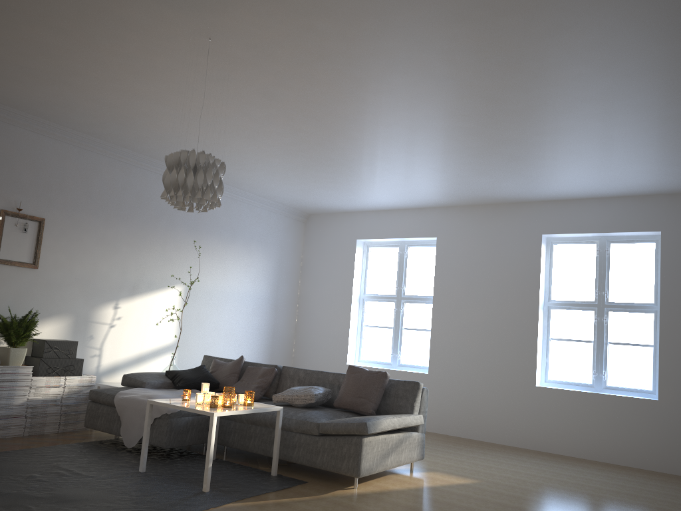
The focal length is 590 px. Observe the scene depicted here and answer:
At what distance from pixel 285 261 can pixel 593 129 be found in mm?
4795

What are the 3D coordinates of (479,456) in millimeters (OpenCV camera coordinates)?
(1366, 1891, 5811)

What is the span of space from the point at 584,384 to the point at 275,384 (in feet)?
11.2

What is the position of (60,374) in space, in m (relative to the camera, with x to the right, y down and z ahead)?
(-2.52, 0.98, 5.30)

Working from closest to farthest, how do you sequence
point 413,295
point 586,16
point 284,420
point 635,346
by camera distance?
point 586,16
point 284,420
point 635,346
point 413,295

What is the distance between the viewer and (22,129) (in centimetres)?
527

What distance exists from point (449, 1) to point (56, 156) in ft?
13.5

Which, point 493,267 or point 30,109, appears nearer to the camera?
point 30,109

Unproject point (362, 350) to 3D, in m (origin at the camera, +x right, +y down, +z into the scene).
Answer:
(0.31, 1.19, 8.13)

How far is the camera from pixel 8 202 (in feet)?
17.0

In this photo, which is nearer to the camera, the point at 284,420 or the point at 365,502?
the point at 365,502

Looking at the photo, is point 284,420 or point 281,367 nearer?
point 284,420

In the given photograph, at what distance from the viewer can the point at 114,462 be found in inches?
172

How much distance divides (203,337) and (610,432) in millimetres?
4608

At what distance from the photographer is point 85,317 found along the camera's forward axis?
5.78 metres

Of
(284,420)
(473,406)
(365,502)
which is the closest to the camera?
(365,502)

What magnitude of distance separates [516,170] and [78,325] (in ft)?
14.8

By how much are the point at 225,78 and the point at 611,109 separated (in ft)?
8.88

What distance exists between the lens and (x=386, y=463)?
443cm

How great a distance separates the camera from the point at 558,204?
670 cm

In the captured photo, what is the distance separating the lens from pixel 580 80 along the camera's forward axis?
3.73 m

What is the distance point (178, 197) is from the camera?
3.34 m

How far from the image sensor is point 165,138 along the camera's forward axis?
5.61 meters
